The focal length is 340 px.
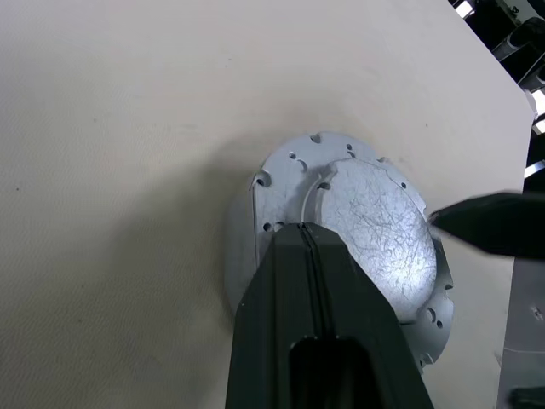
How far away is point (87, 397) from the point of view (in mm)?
87

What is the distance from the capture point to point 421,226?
0.408ft

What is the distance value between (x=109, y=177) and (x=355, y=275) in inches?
3.47

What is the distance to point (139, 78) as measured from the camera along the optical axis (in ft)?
0.44

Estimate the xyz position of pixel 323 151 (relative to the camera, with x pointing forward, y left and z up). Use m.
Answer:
(0.125, -0.019, 0.021)

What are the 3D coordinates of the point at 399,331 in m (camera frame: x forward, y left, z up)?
(0.060, -0.023, -0.023)

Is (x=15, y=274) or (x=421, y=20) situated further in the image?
(x=421, y=20)

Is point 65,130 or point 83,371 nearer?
point 83,371

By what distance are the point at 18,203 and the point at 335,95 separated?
0.562 ft

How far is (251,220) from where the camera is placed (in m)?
0.10

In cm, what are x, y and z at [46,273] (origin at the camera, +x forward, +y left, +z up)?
(9.3, 6.4, -1.8)

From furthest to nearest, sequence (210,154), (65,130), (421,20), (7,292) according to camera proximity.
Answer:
(421,20), (210,154), (65,130), (7,292)

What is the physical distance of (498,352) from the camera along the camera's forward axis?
0.20 m

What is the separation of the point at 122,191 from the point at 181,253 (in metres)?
0.03

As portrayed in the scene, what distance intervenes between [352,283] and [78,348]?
0.250ft

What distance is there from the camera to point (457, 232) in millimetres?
126

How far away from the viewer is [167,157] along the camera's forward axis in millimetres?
128

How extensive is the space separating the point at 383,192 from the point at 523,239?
5.5 centimetres

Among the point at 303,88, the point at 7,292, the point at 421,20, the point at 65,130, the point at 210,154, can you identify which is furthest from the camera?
the point at 421,20

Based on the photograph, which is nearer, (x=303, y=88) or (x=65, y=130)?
(x=65, y=130)

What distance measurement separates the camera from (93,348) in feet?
0.30

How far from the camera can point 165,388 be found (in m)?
0.10
